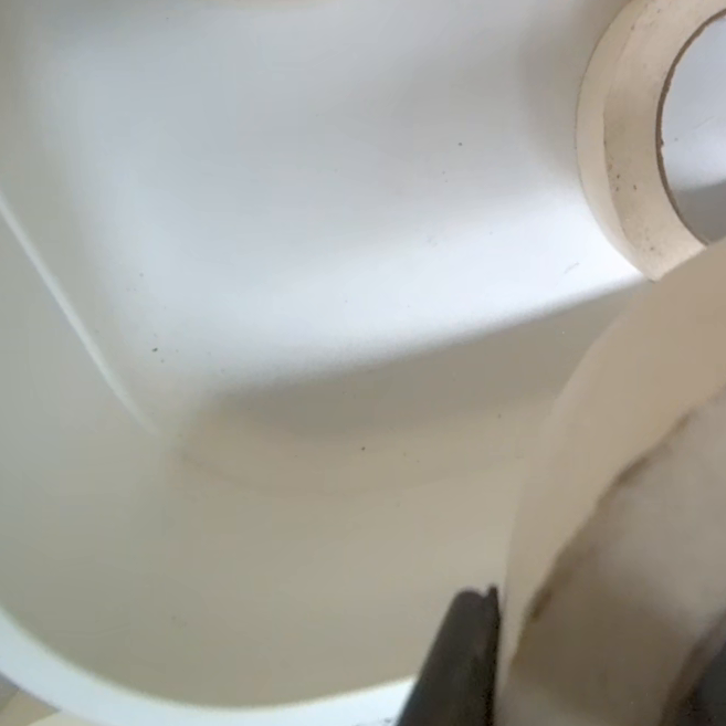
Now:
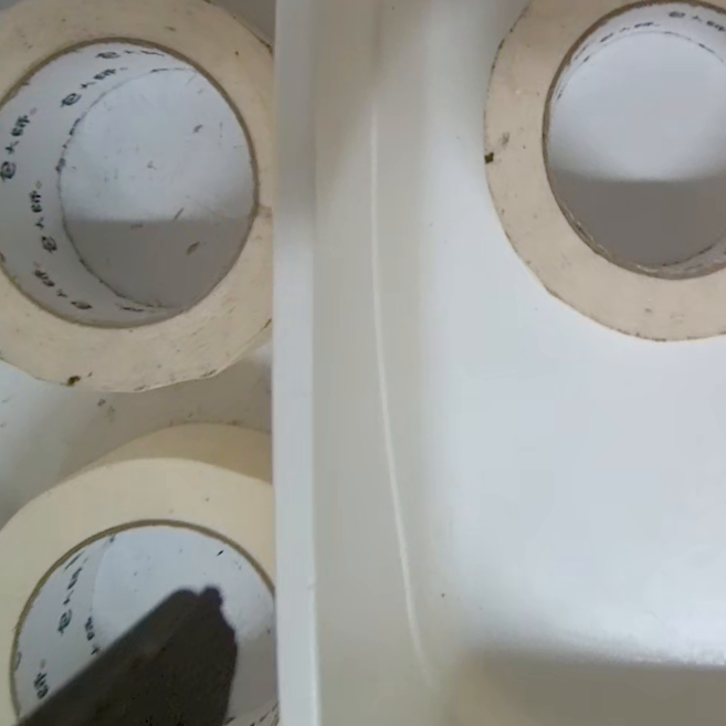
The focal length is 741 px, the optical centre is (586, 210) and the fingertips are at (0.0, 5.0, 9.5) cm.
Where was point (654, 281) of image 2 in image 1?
out of view
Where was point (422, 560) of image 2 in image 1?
[108, 314]
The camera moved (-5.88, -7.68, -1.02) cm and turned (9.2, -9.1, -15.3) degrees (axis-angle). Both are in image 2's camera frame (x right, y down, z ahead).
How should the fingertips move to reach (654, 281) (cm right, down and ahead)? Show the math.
Same point in image 1: out of view, so can't triangulate
Depth ≈ 22.7 cm
Right of the camera ≈ 2.1 cm
Down from the camera ≈ 2.0 cm
From the fingertips = (right, down, depth) - fingertips = (2.1, 2.0, 22.7) - (0.0, 5.0, 9.5) = (2.1, -3.0, 13.2) cm
Between the fingers? no
